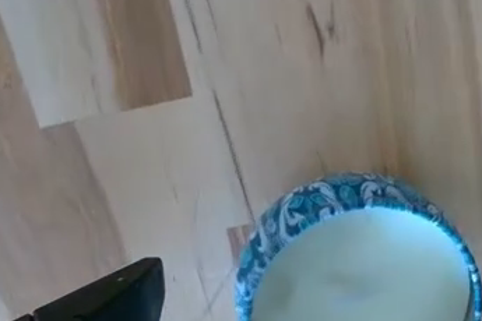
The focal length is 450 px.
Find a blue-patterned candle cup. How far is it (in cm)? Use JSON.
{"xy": [361, 296], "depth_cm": 11.2}
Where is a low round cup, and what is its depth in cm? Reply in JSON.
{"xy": [342, 193], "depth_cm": 10.4}
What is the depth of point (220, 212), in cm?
13.3
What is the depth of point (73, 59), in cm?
12.0
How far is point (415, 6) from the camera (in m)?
0.122
